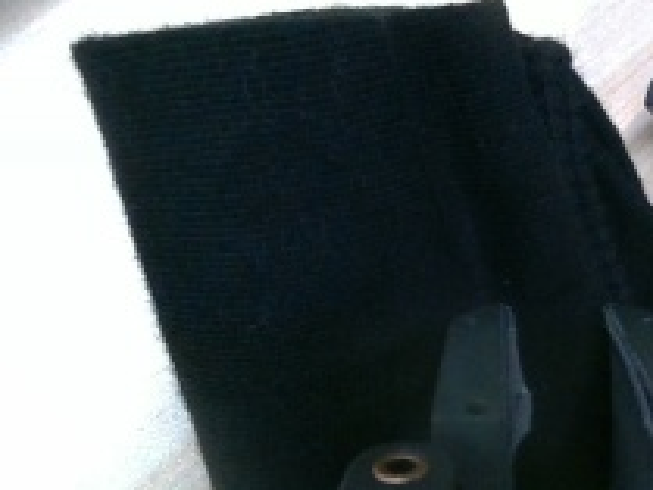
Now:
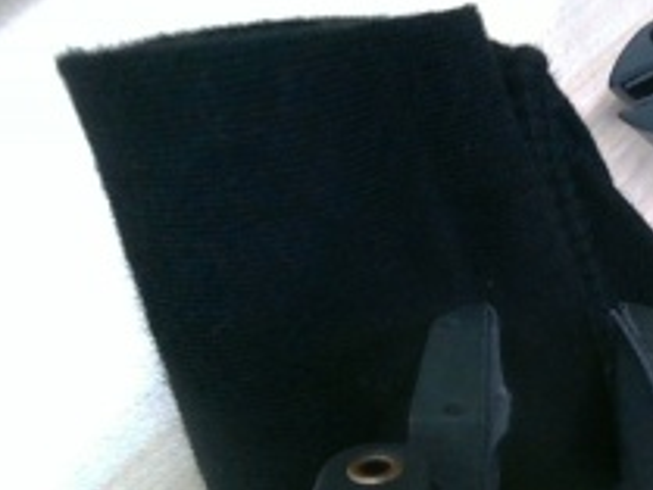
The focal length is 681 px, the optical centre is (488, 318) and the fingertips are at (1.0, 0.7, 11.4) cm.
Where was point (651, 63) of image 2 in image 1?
out of view
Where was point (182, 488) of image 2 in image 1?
out of view
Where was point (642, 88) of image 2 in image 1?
out of view
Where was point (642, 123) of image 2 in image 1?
out of view
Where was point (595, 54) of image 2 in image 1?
[629, 56]
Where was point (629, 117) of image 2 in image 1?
out of view
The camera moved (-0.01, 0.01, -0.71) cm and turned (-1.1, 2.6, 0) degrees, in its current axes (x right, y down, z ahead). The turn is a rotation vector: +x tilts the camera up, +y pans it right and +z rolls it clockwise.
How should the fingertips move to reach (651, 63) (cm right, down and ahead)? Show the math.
In image 1: out of view, so can't triangulate
Depth by eye ≈ 12.3 cm
Right of the camera = (x − centre x) × depth / focal length = (651 − 488) × 12.3 / 681 = 2.9 cm
Down from the camera = (y − centre y) × depth / focal length = (63 − 318) × 12.3 / 681 = -4.6 cm
Offset = (right, down, depth) − fingertips = (2.9, -4.6, 12.3) − (1.0, 0.7, 11.4) = (1.9, -5.3, 0.9) cm
Between the fingers? no
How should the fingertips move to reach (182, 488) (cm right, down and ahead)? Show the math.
In image 1: out of view, so can't triangulate
Depth by eye ≈ 12.0 cm
Right of the camera = (x − centre x) × depth / focal length = (182 − 488) × 12.0 / 681 = -5.4 cm
Down from the camera = (y − centre y) × depth / focal length = (488 − 318) × 12.0 / 681 = 3.0 cm
Offset = (right, down, depth) − fingertips = (-5.4, 3.0, 12.0) − (1.0, 0.7, 11.4) = (-6.4, 2.3, 0.6) cm
Between the fingers? no
